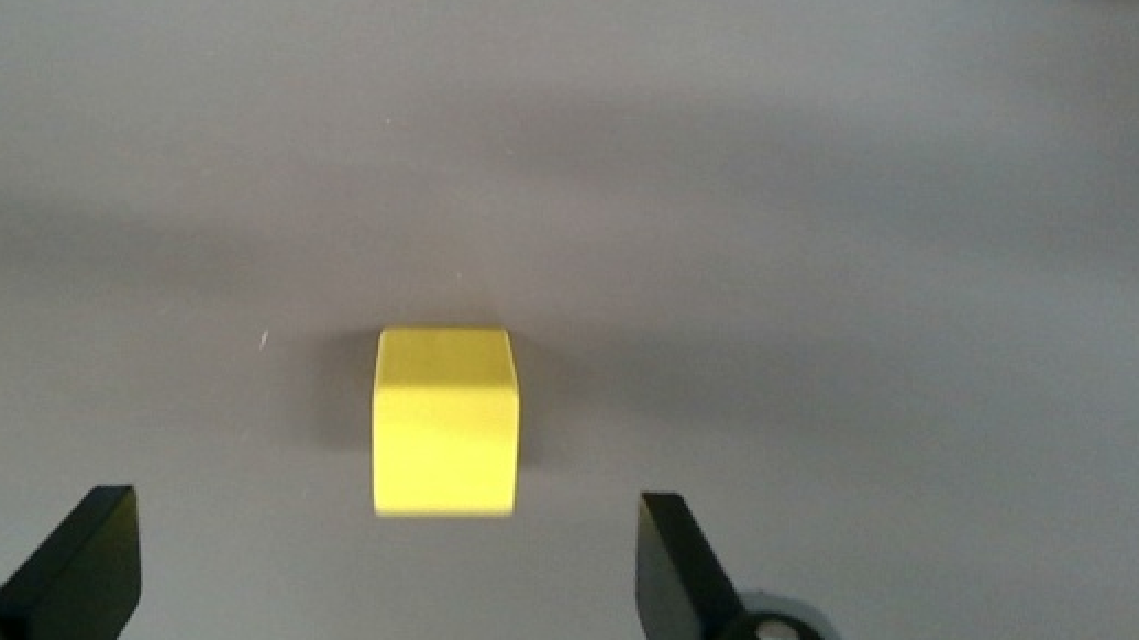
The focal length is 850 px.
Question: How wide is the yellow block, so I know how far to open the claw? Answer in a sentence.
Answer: It's about 0.048 m across.

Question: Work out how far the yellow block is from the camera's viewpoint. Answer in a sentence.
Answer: The yellow block sits about 0.287 m away.

